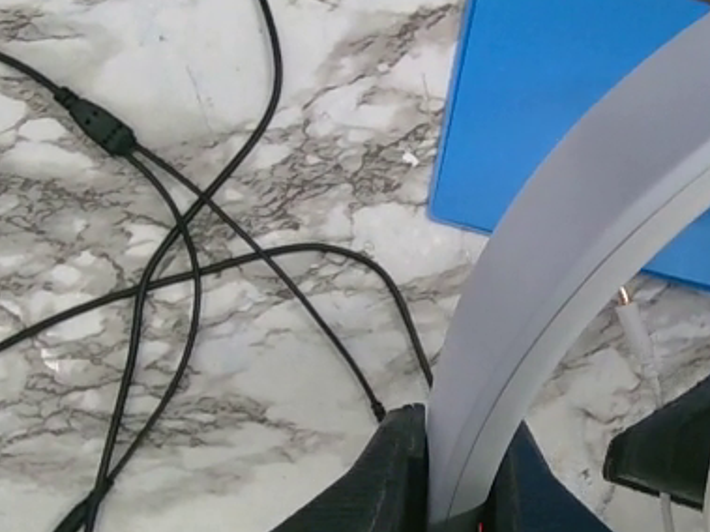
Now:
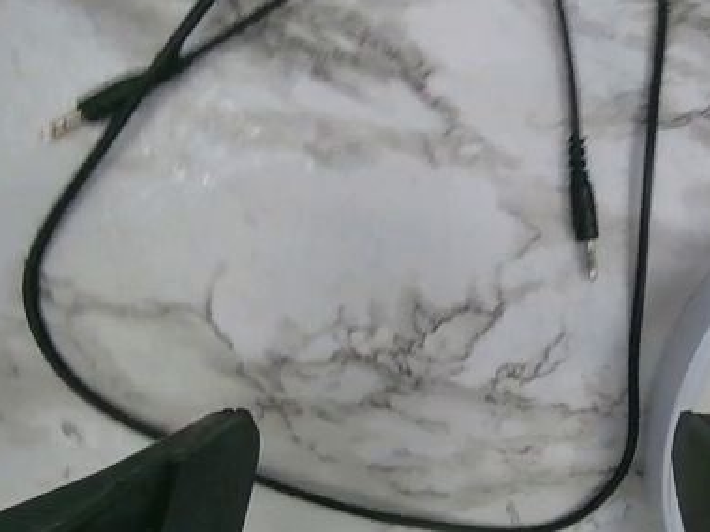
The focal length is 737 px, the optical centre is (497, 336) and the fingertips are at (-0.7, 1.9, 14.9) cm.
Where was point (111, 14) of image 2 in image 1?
[47, 471]
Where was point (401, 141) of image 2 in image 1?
[265, 457]
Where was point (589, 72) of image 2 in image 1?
[364, 359]
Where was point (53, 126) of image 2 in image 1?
out of view
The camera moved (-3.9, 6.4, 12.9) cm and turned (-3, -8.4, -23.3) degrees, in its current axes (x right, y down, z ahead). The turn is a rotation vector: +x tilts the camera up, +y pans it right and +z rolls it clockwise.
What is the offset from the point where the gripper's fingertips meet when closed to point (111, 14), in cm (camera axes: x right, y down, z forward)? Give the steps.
Same point in image 1: (47, 471)
Lens distortion: small
Corrected for the turn = (47, 471) rotated by (3, 8.4, 23.3) degrees = (175, 271)
Disparity in y = 271 − 14 = 257 px
Pixels from centre = 271 − 336 = -65 px
Depth = (focal length × move down − pixels from centre × move ahead) ÷ disparity = (737 × 6.4 − (-65) × 12.9) ÷ 257 = (4716.8 − (-838.5)) ÷ 257 = 5555.3 ÷ 257 = 21.6 cm
Right of the camera ≈ -11.5 cm
Down from the camera ≈ -9.6 cm
From the fingertips = (right, down, depth) − fingertips = (-11.5, -9.6, 21.6) − (-0.7, 1.9, 14.9) = (-10.8, -11.5, 6.7) cm
Between the fingers? no
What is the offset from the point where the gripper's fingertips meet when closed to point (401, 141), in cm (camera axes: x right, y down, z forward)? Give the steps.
Same point in image 1: (265, 457)
Lens distortion: small
Corrected for the turn = (265, 457) rotated by (3, 8.4, 23.3) degrees = (357, 339)
Disparity in y = 339 − 141 = 198 px
Pixels from centre = 339 − 336 = 3 px
Depth = (focal length × move down − pixels from centre × move ahead) ÷ disparity = (737 × 6.4 − 3 × 12.9) ÷ 198 = (4716.8 − 38.7) ÷ 198 = 4678.1 ÷ 198 = 23.6 cm
Right of the camera = (x − centre x) × depth ÷ focal length = (401 − 497) × 23.6 ÷ 737 = -3.1 cm
Down from the camera = (y − centre y) × depth ÷ focal length = (141 − 336) × 23.6 ÷ 737 = -6.2 cm
From the fingertips = (right, down, depth) − fingertips = (-3.1, -6.2, 23.6) − (-0.7, 1.9, 14.9) = (-2.4, -8.1, 8.7) cm
Between the fingers? no
